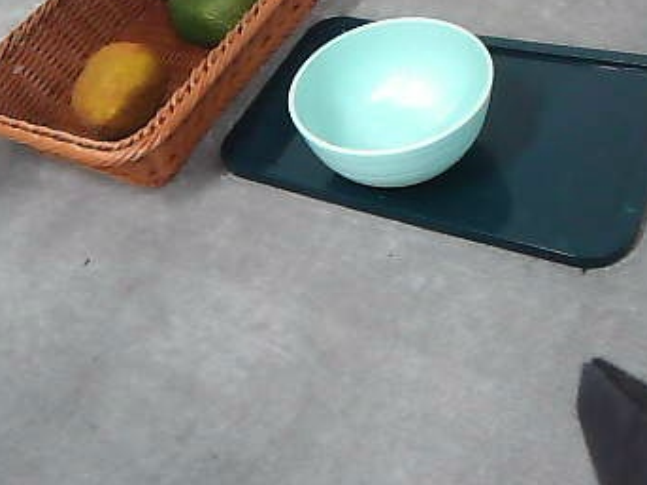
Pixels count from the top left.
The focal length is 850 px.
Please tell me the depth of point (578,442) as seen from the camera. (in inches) It's 15.9 in away.
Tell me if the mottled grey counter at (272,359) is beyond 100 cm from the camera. no
